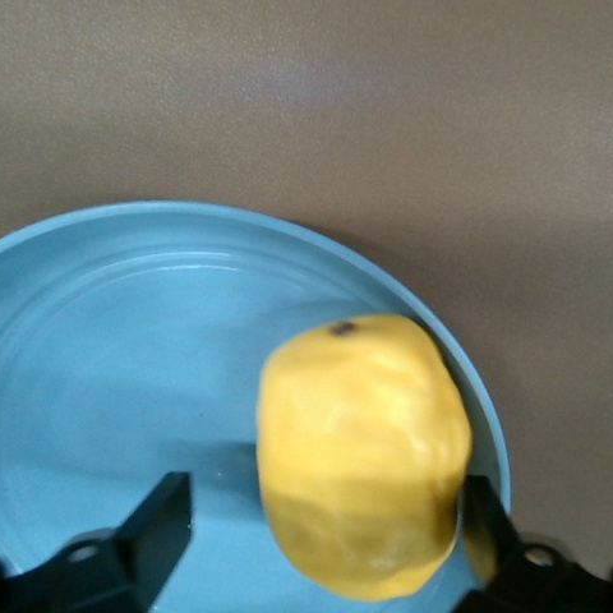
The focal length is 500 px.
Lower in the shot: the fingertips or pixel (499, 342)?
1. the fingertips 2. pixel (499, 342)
1
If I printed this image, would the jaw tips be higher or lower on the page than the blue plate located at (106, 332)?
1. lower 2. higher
1
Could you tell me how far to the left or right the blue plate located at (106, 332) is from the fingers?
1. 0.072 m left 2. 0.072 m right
1
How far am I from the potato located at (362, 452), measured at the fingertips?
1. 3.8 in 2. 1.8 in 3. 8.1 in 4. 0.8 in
2
